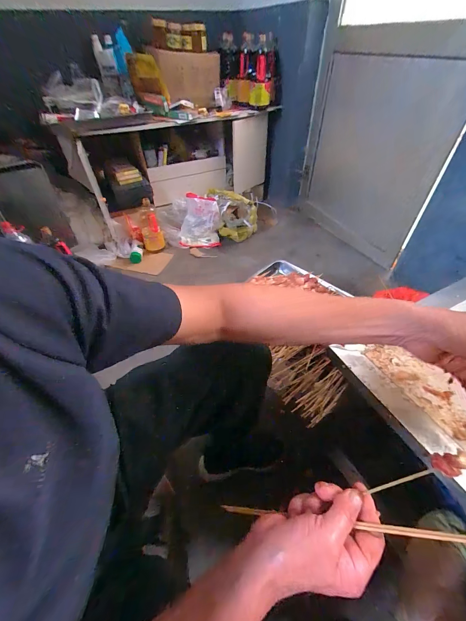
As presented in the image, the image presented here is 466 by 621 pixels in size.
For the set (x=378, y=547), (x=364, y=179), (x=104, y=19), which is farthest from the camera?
(x=364, y=179)

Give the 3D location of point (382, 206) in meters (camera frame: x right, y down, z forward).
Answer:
(0.821, -0.572, 1.427)

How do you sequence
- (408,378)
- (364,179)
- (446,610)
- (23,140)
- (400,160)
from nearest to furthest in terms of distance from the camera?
(408,378), (446,610), (23,140), (400,160), (364,179)

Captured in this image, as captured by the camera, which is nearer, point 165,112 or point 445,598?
point 445,598

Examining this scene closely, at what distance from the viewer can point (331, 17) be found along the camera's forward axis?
120.1 cm

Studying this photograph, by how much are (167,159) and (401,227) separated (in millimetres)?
1335

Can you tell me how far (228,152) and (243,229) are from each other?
1.568 ft

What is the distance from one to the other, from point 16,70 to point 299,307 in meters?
1.47

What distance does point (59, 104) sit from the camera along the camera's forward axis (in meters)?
1.06

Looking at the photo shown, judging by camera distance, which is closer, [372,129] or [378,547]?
[378,547]

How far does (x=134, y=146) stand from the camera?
1.23m

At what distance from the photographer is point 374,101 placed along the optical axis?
3.873 feet

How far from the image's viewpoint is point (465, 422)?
12.84 inches

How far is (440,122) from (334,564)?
1501 mm

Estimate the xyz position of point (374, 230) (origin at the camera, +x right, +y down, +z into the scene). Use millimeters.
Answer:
(811, -461, 1496)

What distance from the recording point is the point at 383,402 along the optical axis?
351 millimetres

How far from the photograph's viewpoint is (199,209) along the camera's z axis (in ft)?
4.69

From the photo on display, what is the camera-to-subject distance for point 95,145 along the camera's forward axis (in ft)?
3.99

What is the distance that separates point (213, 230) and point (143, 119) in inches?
23.15

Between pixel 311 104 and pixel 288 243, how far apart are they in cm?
71.3

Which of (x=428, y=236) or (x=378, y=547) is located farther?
(x=428, y=236)

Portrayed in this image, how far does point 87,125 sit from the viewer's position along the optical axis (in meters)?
1.10

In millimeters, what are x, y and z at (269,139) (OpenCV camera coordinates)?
(215, -1014, 1546)
